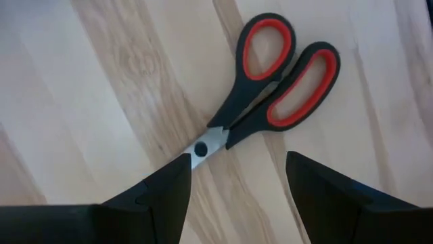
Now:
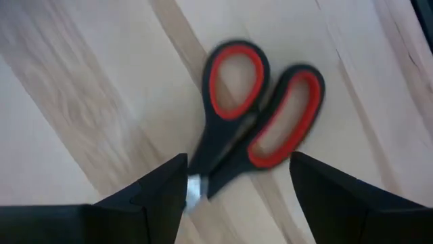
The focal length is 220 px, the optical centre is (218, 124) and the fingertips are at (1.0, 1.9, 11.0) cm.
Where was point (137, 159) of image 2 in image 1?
[170, 107]
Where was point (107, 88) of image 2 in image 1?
[153, 40]
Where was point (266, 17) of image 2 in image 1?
out of view
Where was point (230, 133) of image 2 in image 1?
[253, 95]
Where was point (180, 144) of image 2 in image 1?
[208, 99]
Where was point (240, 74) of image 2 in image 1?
[269, 45]
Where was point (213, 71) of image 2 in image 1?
[247, 40]
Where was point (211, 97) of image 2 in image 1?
[243, 63]
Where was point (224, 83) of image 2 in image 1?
[254, 51]
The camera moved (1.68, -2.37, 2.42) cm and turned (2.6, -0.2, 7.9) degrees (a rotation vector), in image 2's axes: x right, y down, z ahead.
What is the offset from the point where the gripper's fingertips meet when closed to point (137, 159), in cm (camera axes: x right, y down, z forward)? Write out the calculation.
In image 1: (170, 107)
Lens distortion: small
Corrected for the turn = (170, 107) rotated by (-2.6, 0.2, -7.9) degrees = (170, 124)
Disparity in y = 124 - 159 = -35 px
Pixels from centre = 124 - 124 = 0 px
Depth = (focal length · move down - pixels from centre · move ahead) / disparity = (220 · (-2.37) - 0 · 2.42) / (-35) = (-521.4 - 0) / (-35) = -521.4 / (-35) = 14.9 cm
Right of the camera = (x - centre x) · depth / focal length = (137 - 218) · 14.9 / 220 = -5.5 cm
Down from the camera = (y - centre y) · depth / focal length = (159 - 124) · 14.9 / 220 = 2.4 cm
From the fingertips = (right, down, depth) - fingertips = (-5.5, 2.4, 14.9) - (1.0, 1.9, 11.0) = (-6.5, 0.5, 3.9) cm
Is that point where the fingertips would close? no
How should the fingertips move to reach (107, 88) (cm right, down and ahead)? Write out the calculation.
In image 1: (153, 40)
Lens distortion: small
Corrected for the turn = (153, 40) rotated by (-2.6, 0.2, -7.9) degrees = (145, 61)
Disparity in x = 145 - 107 = 38 px
Pixels from centre = 145 - 218 = -73 px
Depth = (focal length · move right - pixels from centre · move ahead) / disparity = (220 · 1.68 - (-73) · 2.42) / 38 = (369.6 - (-176.66)) / 38 = 546.26 / 38 = 14.4 cm
Right of the camera = (x - centre x) · depth / focal length = (107 - 218) · 14.4 / 220 = -7.3 cm
Down from the camera = (y - centre y) · depth / focal length = (88 - 124) · 14.4 / 220 = -2.4 cm
From the fingertips = (right, down, depth) - fingertips = (-7.3, -2.4, 14.4) - (1.0, 1.9, 11.0) = (-8.3, -4.3, 3.4) cm
Is that point where the fingertips would close? no
